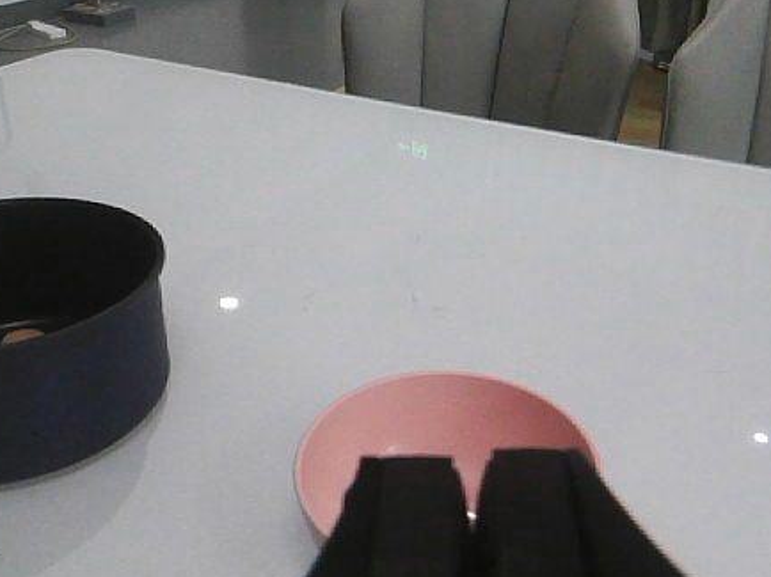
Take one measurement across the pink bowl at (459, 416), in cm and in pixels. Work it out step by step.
True span ~ 13.0 cm
Opposite edges: (296, 467), (573, 420)
Apparent span = sqrt((573 - 296)**2 + (467 - 420)**2) = 281 px
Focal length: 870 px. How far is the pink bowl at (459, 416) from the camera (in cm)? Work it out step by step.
Depth = focal length * true span / apparent span = 870 * 13.0 / 281 = 40.2 cm
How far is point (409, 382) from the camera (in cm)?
44.3
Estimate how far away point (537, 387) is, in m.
0.533
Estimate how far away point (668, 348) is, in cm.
57.5
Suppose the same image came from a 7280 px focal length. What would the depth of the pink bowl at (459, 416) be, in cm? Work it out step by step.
Depth = focal length * true span / apparent span = 7280 * 13.0 / 281 = 336.8 cm
